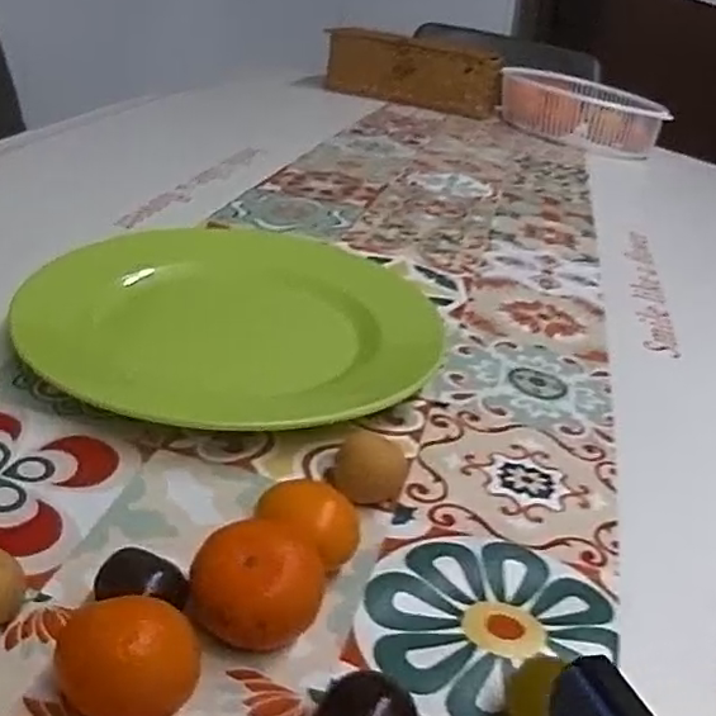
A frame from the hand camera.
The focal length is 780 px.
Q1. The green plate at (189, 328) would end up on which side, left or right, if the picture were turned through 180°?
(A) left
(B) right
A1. B

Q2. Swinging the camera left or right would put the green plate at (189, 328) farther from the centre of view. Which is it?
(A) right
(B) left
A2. A

